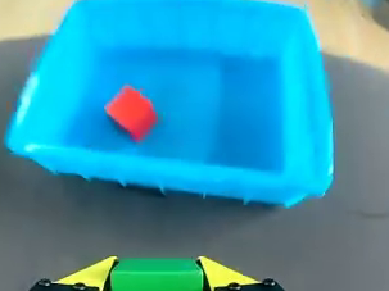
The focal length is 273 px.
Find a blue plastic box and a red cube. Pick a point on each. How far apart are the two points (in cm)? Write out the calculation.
Blue plastic box: pixel (294, 132), depth: about 20.5 cm
Red cube: pixel (131, 110), depth: about 21.7 cm
Difference in the image plane: about 13.5 cm
Depth difference = 21.7 - 20.5 = 1.2 cm
Straight-line distance = sqrt(difference in the image plane^2 + depth difference^2) = sqrt(13.5^2 + 1.2^2) = 13.6 cm
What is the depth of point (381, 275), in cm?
17.4
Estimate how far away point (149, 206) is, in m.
0.224
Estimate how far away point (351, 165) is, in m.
0.212
